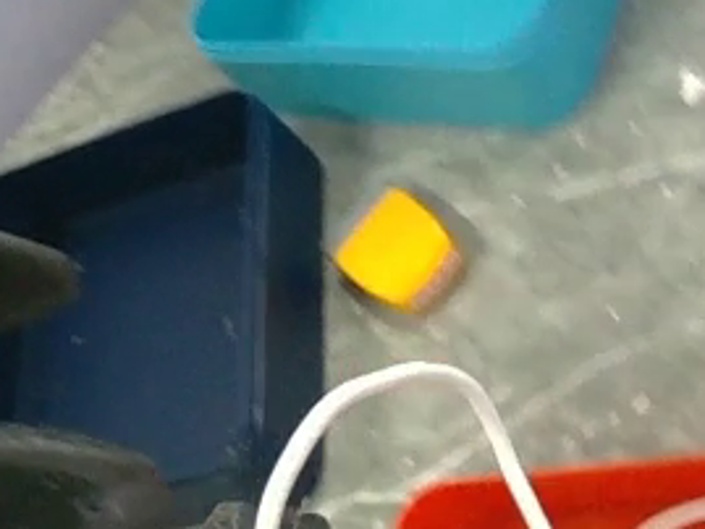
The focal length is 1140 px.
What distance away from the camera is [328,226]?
1.753 feet

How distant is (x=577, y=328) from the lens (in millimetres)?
452

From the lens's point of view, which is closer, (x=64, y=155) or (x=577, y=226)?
(x=577, y=226)

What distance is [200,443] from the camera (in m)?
0.513

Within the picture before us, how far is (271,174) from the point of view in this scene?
1.634 feet

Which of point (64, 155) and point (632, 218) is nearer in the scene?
point (632, 218)

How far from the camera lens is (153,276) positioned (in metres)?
0.574

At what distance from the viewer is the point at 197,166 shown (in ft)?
1.891

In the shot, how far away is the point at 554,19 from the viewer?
1.517ft

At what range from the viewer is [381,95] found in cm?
52.0

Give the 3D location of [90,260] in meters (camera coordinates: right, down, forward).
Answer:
(-0.139, -0.001, 0.600)

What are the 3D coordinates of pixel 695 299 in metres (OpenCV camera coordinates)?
(0.129, 0.014, 0.433)

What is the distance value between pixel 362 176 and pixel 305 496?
153 mm

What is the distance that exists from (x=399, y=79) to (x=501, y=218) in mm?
74

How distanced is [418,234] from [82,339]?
199 millimetres

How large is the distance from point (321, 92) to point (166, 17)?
164mm

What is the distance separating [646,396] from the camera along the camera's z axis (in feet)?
1.396

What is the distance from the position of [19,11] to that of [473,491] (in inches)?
16.56

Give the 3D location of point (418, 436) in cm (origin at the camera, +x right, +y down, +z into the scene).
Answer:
(2.7, 7.1, 46.5)

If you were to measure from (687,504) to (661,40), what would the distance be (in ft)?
0.675
